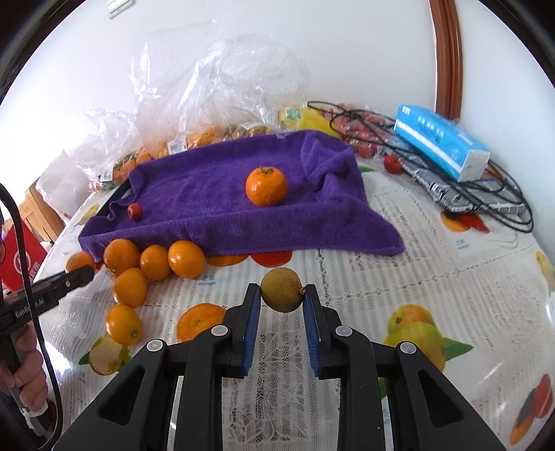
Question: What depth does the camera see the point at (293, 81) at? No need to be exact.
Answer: Approximately 26 cm.

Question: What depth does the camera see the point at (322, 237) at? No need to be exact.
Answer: Approximately 18 cm.

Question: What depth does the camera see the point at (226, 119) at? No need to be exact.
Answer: Approximately 36 cm.

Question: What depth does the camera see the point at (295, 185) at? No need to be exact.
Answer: Approximately 25 cm.

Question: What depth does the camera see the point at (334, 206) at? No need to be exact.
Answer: Approximately 17 cm.

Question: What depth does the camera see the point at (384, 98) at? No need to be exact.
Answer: Approximately 41 cm.

